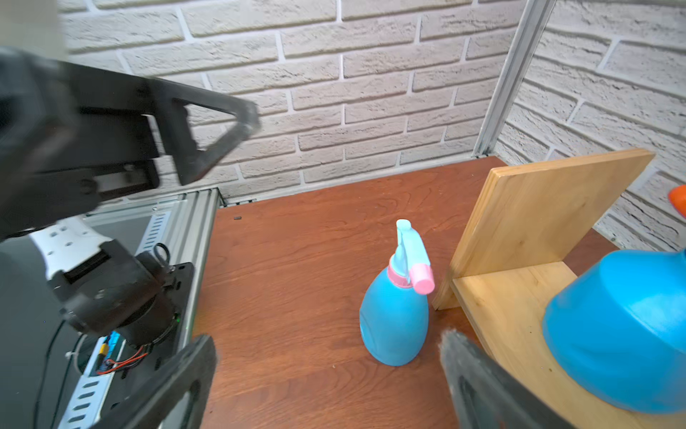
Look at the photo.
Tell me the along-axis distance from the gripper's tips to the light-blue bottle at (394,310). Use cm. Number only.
11.8
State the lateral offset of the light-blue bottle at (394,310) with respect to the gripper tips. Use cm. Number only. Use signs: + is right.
+6.4
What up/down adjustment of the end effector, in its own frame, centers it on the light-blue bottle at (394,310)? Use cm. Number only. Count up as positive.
-10.9
